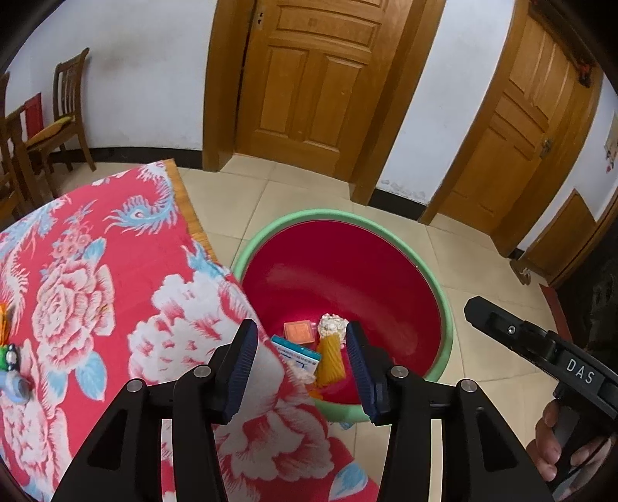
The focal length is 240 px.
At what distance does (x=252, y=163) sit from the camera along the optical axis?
1372mm

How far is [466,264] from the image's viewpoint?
1218 mm

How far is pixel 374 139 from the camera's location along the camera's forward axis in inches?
41.86

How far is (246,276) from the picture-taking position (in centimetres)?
25.1

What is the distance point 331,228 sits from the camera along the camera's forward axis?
31.6 cm

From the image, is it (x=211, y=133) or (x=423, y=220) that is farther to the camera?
(x=423, y=220)

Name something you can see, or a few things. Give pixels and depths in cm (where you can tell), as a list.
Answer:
- red basin (348,270): 36.6 cm
- white-and-teal box (297,353): 37.8 cm
- cream crumpled wad (331,324): 43.1 cm
- counter (96,270)
- yellow ribbed wrapper (330,360): 38.6 cm
- orange square packet (298,332): 41.3 cm

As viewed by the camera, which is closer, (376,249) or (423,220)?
(376,249)

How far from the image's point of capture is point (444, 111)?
832mm

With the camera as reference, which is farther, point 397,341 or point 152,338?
point 397,341

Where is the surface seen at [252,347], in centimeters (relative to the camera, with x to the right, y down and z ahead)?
(-2.5, 4.1, 11.0)

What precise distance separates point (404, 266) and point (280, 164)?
1318 mm

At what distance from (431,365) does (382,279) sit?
0.166 meters

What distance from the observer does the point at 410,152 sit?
1.048 m

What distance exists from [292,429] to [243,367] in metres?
0.074

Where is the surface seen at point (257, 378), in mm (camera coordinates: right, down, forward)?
(-31, 77, 146)

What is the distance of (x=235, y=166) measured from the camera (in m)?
1.322

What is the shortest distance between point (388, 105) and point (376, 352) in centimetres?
120.8
